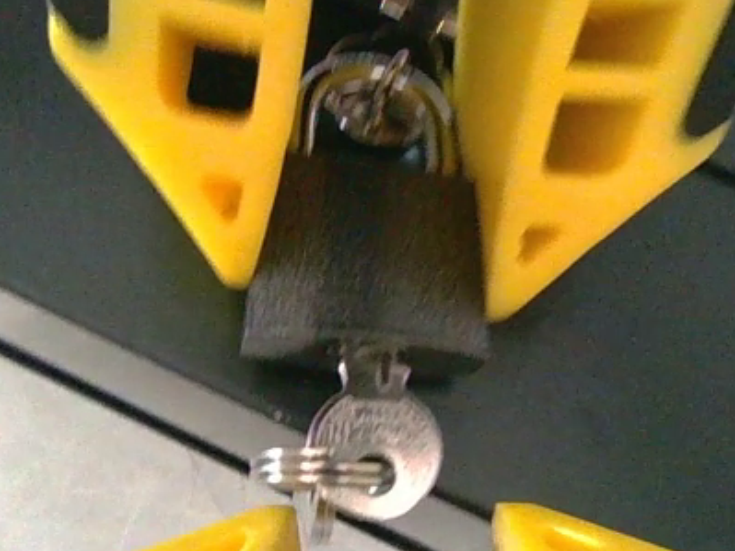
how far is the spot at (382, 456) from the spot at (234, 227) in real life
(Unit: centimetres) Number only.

3.4

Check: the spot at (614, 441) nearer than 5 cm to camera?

no

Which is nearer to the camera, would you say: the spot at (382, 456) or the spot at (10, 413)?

spot at (382, 456)

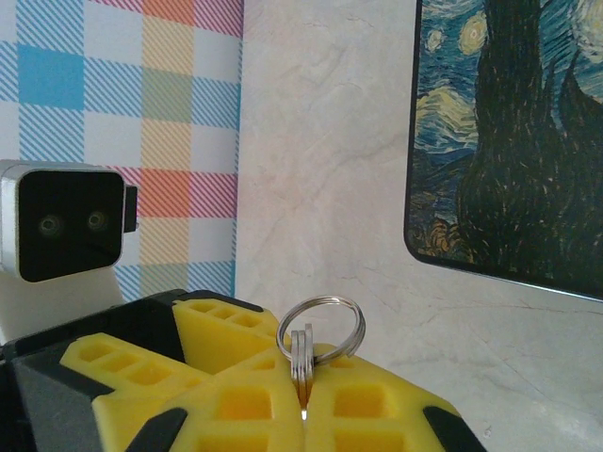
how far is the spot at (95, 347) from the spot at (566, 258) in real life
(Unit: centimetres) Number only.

15.8

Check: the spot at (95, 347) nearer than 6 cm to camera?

no

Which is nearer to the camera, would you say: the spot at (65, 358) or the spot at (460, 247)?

spot at (65, 358)

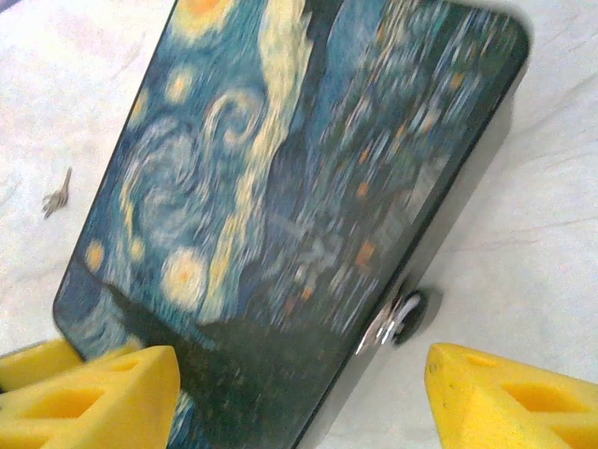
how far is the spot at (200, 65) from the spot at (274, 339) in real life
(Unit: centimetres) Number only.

14.0

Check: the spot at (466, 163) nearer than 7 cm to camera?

no

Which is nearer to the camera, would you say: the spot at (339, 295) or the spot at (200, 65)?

spot at (339, 295)

